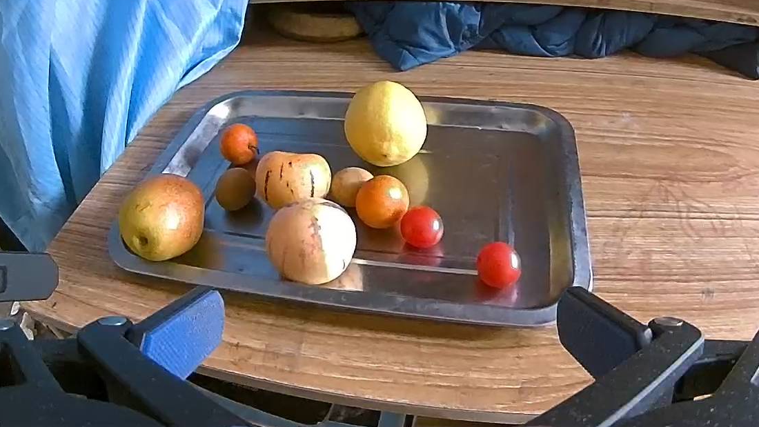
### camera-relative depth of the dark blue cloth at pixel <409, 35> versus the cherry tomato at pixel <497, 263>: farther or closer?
Farther.

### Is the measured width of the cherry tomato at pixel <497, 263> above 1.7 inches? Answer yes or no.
No.

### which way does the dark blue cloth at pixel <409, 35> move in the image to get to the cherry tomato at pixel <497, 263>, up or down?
Down.

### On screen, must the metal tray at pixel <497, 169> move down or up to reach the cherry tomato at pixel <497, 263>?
Down.

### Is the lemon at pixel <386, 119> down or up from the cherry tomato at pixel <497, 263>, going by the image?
Up.

